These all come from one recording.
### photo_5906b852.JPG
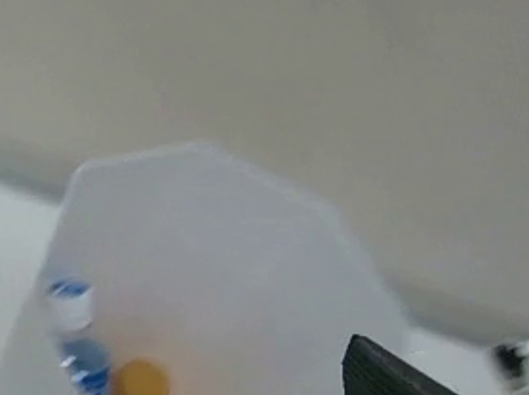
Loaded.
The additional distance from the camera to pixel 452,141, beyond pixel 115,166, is 297 mm.
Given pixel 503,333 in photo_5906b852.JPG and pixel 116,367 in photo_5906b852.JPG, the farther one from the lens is pixel 503,333 in photo_5906b852.JPG.
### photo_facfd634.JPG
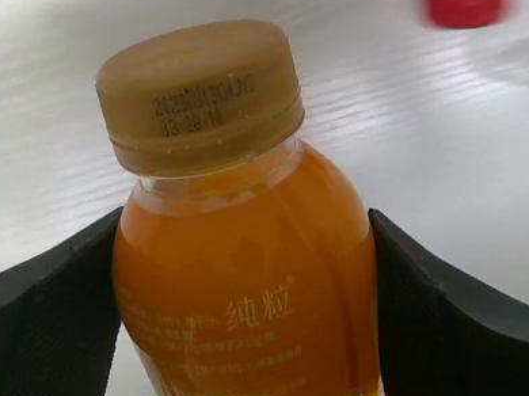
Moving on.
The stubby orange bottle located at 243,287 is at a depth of 107 mm.
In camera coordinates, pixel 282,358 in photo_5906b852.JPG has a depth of 475 mm.
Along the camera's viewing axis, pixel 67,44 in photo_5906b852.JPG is 602 mm out.
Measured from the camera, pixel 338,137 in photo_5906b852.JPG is 690 mm away.
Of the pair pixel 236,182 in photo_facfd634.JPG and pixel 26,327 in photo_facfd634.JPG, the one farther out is pixel 236,182 in photo_facfd634.JPG.
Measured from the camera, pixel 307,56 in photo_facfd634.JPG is 216 mm away.
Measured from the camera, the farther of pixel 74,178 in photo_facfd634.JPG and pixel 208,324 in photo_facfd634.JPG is pixel 74,178 in photo_facfd634.JPG.
